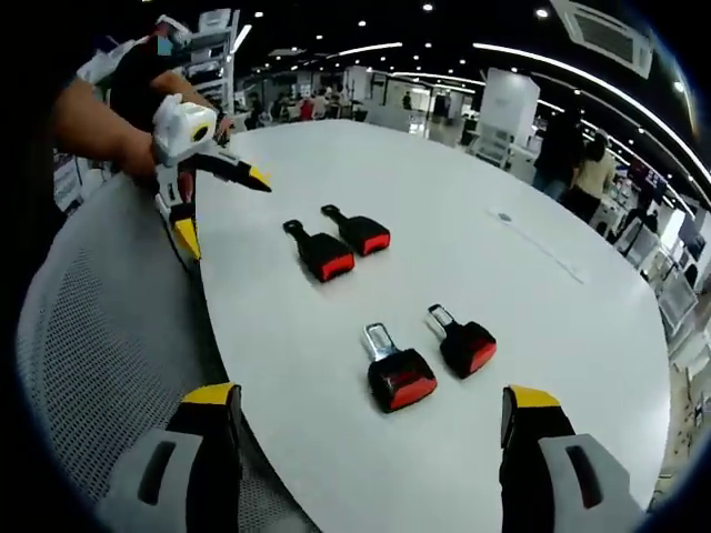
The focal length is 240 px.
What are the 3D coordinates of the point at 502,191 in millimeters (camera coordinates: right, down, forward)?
(541, -322, 755)

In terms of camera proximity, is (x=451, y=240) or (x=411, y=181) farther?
(x=411, y=181)

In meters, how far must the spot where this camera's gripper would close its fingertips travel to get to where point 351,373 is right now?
0.109

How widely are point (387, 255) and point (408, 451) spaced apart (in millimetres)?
286

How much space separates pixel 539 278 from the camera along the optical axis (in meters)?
0.365

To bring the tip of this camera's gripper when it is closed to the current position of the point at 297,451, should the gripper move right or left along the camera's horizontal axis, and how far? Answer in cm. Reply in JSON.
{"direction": "left", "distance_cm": 6.2}

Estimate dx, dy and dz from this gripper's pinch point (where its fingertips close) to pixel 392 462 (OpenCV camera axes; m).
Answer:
(0.022, 0.102, 0.031)

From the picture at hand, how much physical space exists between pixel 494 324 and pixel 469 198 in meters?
0.484

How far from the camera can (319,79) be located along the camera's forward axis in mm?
4366

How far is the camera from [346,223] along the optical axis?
1.289 feet

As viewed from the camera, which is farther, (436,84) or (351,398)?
(436,84)

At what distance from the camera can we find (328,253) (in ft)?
1.064

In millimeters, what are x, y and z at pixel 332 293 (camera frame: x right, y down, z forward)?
(-40, 25, 312)

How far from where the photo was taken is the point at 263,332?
0.256 m

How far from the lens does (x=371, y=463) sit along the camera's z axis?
0.156 meters

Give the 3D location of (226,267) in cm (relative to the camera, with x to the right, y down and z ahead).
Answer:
(-22.4, -1.3, 34.2)

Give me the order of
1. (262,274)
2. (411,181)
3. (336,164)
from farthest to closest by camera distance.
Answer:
1. (336,164)
2. (411,181)
3. (262,274)

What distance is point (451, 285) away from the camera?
0.334 metres

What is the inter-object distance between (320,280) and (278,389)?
0.161m

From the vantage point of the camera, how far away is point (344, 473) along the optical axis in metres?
0.148

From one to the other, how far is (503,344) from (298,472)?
274 mm

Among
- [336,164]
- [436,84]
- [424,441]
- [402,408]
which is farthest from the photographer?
[436,84]

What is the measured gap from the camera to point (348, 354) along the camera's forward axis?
24.2cm

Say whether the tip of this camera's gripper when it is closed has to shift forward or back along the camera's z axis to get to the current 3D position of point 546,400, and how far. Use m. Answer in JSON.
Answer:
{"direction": "back", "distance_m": 0.052}

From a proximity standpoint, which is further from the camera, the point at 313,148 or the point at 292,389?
the point at 313,148

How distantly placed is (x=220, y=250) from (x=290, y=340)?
25.2 cm

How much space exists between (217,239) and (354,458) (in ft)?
1.456
